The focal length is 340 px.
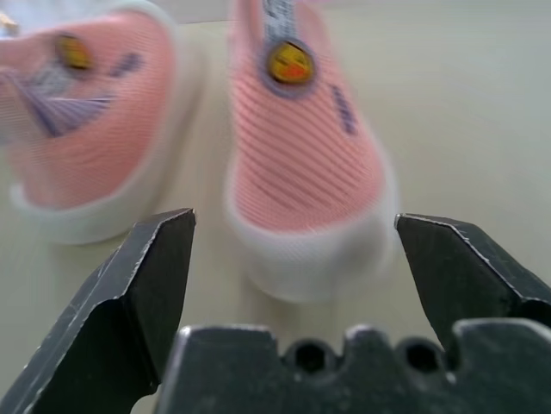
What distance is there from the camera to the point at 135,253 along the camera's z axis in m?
0.068

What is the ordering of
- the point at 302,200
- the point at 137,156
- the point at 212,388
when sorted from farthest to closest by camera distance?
1. the point at 137,156
2. the point at 302,200
3. the point at 212,388

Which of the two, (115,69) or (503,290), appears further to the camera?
(115,69)

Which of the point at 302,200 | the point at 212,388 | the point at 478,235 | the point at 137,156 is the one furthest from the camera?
the point at 137,156

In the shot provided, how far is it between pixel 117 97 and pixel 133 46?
3.9 cm

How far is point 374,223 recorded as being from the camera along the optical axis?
0.109 m

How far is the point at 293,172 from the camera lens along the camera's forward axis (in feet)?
0.360

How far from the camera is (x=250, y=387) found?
44mm

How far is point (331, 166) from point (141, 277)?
0.227 feet

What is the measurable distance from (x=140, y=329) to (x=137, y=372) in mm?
11

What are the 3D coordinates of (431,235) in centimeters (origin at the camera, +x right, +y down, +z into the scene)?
(4.0, 0.7, 8.4)

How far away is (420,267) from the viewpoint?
0.300ft

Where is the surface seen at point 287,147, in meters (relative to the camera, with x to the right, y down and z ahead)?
(0.005, -0.019, 0.111)

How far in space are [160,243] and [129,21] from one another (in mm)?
158

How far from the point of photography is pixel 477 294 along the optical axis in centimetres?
6.8

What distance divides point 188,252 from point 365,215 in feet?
0.182

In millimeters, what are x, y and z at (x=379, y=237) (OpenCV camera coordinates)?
(35, 10, 111)

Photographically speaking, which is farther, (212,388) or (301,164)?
(301,164)

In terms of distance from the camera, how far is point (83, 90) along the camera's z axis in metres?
0.154

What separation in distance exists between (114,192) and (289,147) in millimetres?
81

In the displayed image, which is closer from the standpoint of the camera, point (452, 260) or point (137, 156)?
point (452, 260)

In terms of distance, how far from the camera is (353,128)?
0.119 m

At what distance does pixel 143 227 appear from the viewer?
0.077 m
